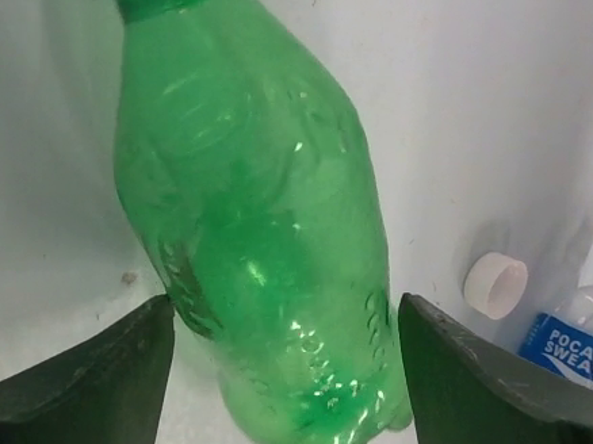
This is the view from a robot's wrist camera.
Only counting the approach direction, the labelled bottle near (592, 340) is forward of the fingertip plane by 53 mm.
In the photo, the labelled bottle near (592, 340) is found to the right of the gripper.
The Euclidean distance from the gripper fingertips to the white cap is 150 mm.
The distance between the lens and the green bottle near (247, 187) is 95 mm.
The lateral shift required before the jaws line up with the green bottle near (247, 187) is 6 mm left.
